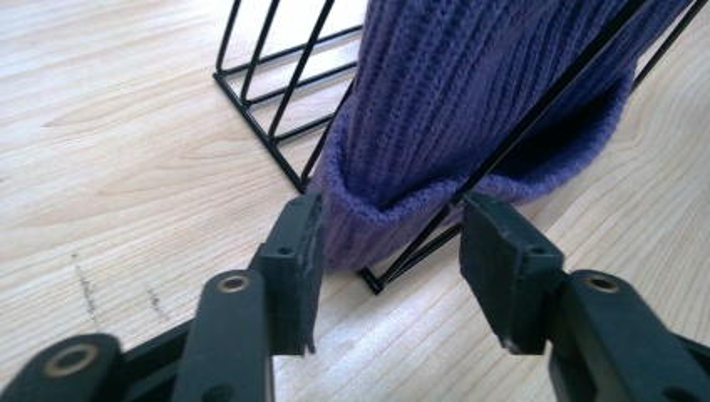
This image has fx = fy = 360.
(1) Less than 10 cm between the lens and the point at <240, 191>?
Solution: No
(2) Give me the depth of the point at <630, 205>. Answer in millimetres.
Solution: 205 mm
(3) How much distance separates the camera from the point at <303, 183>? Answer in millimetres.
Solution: 184 mm
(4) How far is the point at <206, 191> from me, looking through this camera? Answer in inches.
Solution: 7.0 in
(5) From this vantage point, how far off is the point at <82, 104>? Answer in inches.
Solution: 7.7 in
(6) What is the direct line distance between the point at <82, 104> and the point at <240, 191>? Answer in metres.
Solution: 0.105 m
